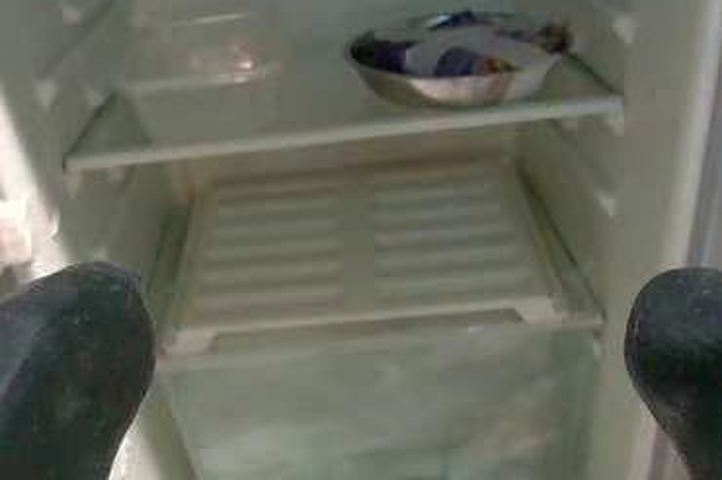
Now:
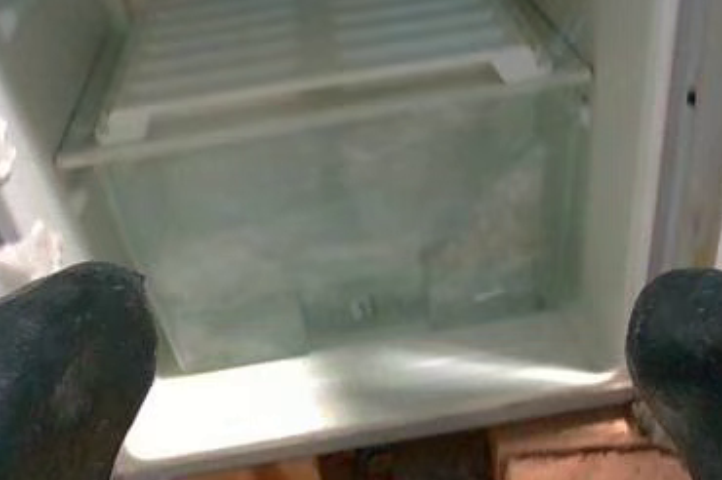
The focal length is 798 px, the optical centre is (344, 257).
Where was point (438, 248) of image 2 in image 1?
[457, 444]
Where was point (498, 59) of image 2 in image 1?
[521, 305]
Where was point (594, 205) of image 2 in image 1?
[601, 423]
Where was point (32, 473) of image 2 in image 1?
on the gripper
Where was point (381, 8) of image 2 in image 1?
[420, 228]
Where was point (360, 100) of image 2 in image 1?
[398, 330]
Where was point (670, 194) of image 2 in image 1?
[667, 451]
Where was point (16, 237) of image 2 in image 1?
hidden
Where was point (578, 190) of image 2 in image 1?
[587, 404]
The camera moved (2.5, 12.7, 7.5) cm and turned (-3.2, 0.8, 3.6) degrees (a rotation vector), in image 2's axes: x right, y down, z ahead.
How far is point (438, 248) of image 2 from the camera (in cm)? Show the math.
In image 1: (457, 444)
Lens distortion: small
Corrected for the turn = (457, 444) rotated by (3.2, -0.8, -3.6) degrees = (454, 390)
Parallax in y = 390 - 248 = 142 px
Pixels from centre = 390 - 257 = 133 px
Depth = (focal length · move down - pixels from centre · move ahead) / parallax = (798 · 12.7 - 133 · 7.5) / 142 = (10134.6 - 997.5) / 142 = 9137.1 / 142 = 64.3 cm
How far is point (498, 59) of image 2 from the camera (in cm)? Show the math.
In image 1: (521, 305)
Lens distortion: small
Corrected for the turn = (521, 305) rotated by (3.2, -0.8, -3.6) degrees = (510, 250)
Parallax in y = 250 - 59 = 191 px
Pixels from centre = 250 - 257 = -7 px
Depth = (focal length · move down - pixels from centre · move ahead) / parallax = (798 · 12.7 - (-7) · 7.5) / 191 = (10134.6 - (-52.5)) / 191 = 10187.1 / 191 = 53.3 cm
